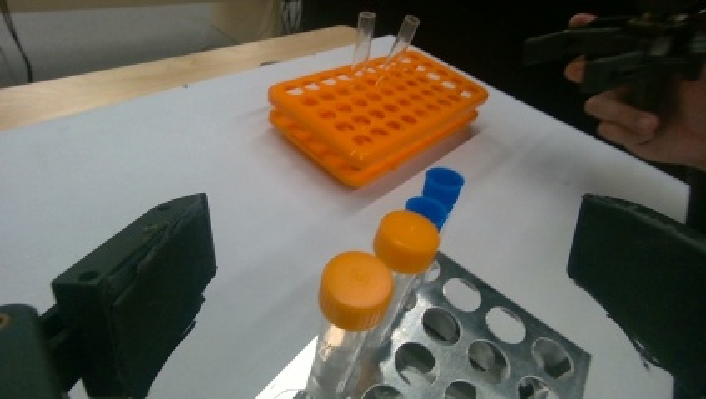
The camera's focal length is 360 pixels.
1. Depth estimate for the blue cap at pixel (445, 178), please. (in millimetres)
154mm
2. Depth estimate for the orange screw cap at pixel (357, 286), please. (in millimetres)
98mm
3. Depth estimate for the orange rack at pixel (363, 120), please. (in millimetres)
332mm
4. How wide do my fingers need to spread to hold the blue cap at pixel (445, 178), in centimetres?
1.5cm
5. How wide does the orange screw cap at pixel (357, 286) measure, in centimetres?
1.9cm
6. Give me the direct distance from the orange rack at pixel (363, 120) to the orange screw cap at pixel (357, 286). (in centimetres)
25.3cm
